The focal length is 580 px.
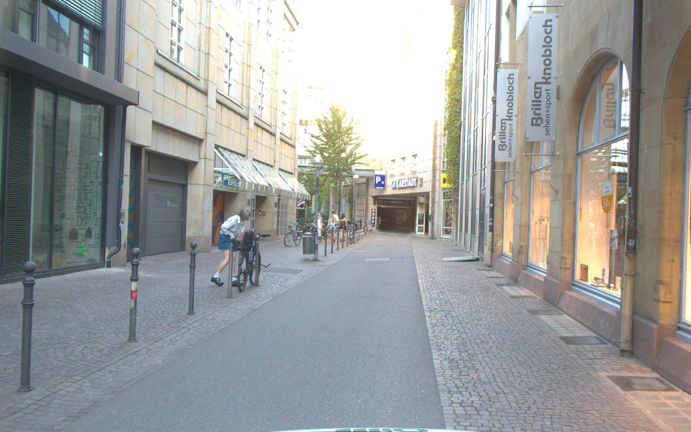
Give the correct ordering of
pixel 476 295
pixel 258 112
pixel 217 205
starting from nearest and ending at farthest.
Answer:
pixel 476 295 < pixel 217 205 < pixel 258 112

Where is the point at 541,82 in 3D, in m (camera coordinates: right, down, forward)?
(3.35, -2.17, 10.21)

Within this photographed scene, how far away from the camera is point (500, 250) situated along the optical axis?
1747 centimetres

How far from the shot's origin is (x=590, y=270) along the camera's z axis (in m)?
9.69

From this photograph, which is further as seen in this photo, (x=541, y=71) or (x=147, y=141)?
(x=147, y=141)

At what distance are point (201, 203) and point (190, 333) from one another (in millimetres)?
13864

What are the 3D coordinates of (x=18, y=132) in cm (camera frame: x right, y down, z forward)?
(-623, -142, 1087)

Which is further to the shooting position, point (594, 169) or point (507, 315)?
point (594, 169)

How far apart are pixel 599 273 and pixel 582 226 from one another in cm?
80

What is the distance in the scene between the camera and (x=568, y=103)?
9.81 m

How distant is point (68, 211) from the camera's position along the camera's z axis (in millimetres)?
14278

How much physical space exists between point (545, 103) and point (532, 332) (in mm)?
4338

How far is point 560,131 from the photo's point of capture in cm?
1027

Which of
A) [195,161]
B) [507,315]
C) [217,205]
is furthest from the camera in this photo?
[217,205]

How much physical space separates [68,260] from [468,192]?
60.6ft

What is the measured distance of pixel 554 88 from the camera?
33.6 feet

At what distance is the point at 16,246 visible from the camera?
1090 cm

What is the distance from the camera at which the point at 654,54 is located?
249 inches

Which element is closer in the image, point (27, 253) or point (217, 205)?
point (27, 253)

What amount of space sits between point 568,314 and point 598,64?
3.64 metres

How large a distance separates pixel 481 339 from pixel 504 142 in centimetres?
789

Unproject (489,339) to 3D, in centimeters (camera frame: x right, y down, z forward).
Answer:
(171, 150, 718)

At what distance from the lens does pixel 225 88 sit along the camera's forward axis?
23584mm
